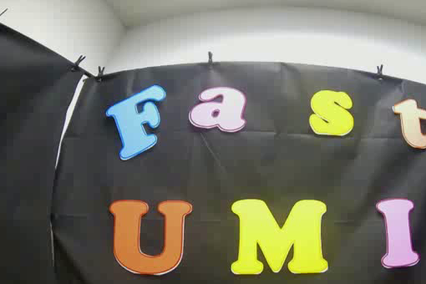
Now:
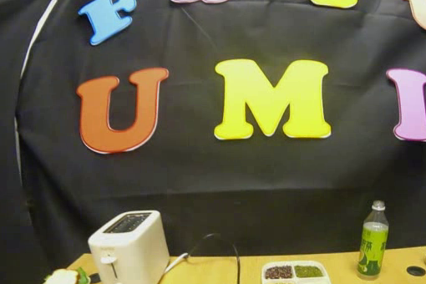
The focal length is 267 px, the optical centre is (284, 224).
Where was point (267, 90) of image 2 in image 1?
[275, 231]
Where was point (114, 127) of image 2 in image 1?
[145, 252]
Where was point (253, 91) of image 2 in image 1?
[263, 232]
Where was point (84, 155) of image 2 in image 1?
[117, 270]
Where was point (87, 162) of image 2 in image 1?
[119, 276]
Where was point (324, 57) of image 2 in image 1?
[323, 193]
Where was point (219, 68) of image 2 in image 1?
[234, 207]
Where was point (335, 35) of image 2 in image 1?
[333, 168]
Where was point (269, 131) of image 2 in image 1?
[276, 268]
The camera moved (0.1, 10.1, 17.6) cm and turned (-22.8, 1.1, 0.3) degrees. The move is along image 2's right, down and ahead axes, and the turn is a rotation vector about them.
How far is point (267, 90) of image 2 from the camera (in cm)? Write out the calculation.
Match in image 1: (275, 231)
Lens distortion: too large to triangulate
Depth by eye: about 67.7 cm
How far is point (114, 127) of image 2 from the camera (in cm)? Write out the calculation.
Match in image 1: (145, 252)
Lens distortion: too large to triangulate
Depth by eye: about 63.2 cm
